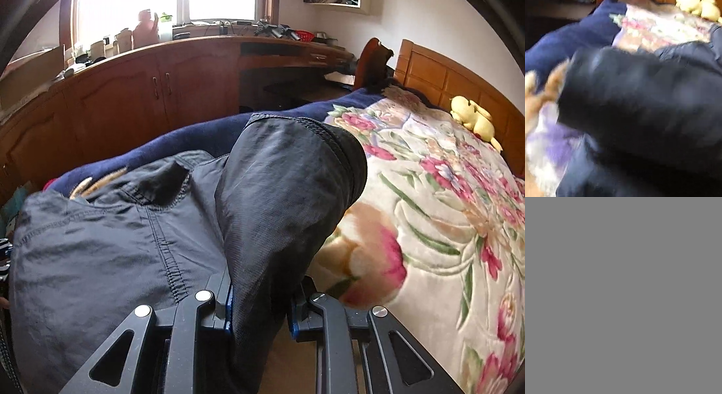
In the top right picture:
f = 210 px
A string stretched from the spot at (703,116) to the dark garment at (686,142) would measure 1.5 cm.
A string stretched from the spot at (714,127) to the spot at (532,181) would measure 12.0 cm.
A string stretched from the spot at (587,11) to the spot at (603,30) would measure 72.5 cm.
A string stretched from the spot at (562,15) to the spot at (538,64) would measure 101.5 cm.
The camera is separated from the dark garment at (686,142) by 9.9 cm.
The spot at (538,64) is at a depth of 23.3 cm.
